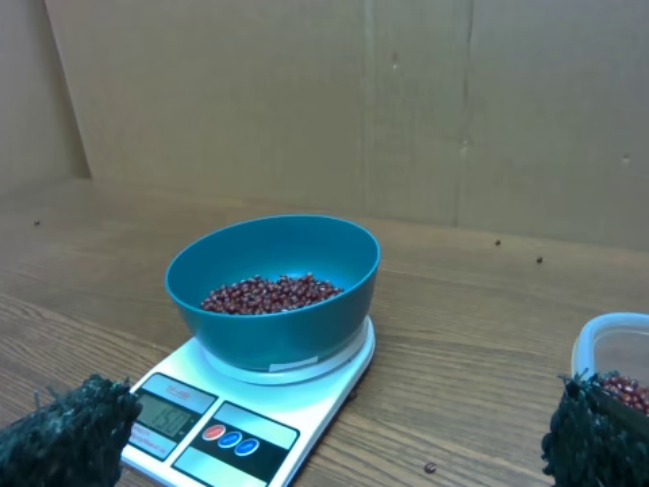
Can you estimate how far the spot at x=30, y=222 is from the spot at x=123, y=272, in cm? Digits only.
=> 33.0
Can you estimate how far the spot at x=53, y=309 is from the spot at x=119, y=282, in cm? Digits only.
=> 7.5
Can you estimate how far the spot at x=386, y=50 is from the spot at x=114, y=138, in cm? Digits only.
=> 61.3
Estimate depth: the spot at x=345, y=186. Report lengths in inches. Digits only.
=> 27.6
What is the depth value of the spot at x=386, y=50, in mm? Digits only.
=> 588
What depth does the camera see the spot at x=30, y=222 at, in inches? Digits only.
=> 30.7
